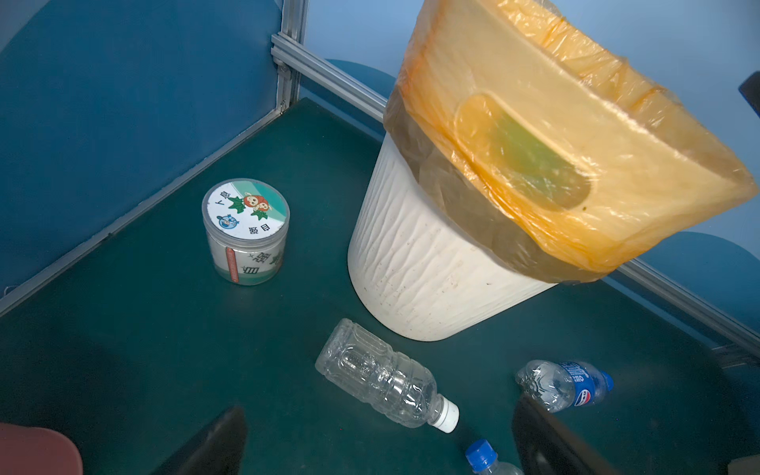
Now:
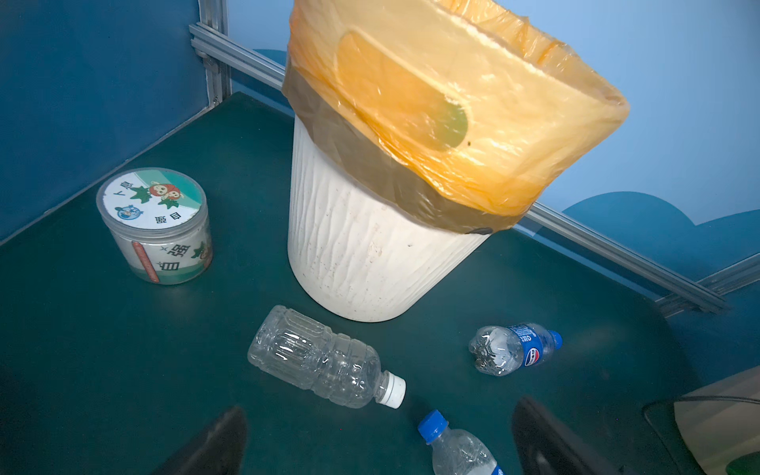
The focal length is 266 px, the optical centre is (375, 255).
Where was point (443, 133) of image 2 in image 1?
[562, 198]
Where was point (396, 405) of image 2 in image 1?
[448, 430]
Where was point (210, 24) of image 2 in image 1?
[290, 33]
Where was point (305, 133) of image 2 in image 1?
[405, 169]
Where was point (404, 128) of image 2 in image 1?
[521, 187]
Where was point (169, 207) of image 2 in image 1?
[259, 218]
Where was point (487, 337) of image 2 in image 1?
[538, 372]
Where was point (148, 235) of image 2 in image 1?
[242, 244]
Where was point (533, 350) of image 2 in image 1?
[585, 392]
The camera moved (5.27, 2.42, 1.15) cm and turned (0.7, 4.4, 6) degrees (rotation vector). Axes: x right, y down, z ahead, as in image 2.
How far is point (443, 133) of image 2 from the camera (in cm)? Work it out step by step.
Match in image 1: (562, 198)
Lens distortion: small, but non-square pixels can throw off triangulation
Estimated depth ≈ 14.8 cm
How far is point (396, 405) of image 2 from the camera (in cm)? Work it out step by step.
Match in image 1: (448, 430)
Lens distortion: small, but non-square pixels can throw off triangulation
Estimated depth ≈ 27.4 cm
